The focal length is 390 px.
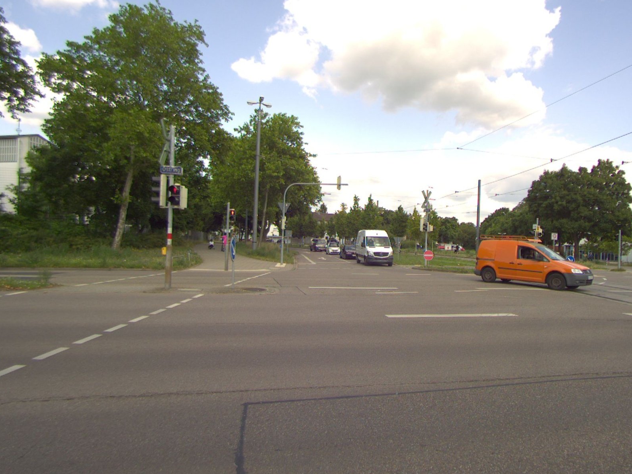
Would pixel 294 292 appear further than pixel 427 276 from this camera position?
No

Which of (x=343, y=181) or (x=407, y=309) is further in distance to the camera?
(x=343, y=181)

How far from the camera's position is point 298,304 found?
28.4 feet

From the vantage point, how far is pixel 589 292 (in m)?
12.8

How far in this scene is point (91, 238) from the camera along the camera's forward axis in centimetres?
2666

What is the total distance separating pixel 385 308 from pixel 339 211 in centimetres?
5057

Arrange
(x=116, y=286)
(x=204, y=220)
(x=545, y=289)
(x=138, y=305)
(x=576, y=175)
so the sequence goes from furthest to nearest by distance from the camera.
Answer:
(x=204, y=220), (x=576, y=175), (x=545, y=289), (x=116, y=286), (x=138, y=305)

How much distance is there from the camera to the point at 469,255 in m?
17.1

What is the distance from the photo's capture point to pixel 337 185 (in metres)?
26.5

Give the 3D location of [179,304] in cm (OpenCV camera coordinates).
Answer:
(-286, 137, 837)

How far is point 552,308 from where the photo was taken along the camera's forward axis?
347 inches

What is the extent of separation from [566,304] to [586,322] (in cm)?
242

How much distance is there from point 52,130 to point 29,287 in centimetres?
1619

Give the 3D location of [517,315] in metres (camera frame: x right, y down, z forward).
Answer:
(4.17, 1.55, 7.90)

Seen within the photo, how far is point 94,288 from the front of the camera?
9858mm

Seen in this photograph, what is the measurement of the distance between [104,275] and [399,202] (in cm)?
5257

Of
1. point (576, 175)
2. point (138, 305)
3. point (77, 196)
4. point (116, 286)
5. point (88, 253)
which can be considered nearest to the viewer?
point (138, 305)

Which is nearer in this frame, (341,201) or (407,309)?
(407,309)

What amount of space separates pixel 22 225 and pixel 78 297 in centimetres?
2374

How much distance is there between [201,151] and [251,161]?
10.5 meters

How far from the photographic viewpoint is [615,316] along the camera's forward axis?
800 centimetres

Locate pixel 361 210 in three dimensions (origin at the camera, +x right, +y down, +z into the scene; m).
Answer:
(5.28, -2.95, 45.33)

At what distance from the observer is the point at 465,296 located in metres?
10.3
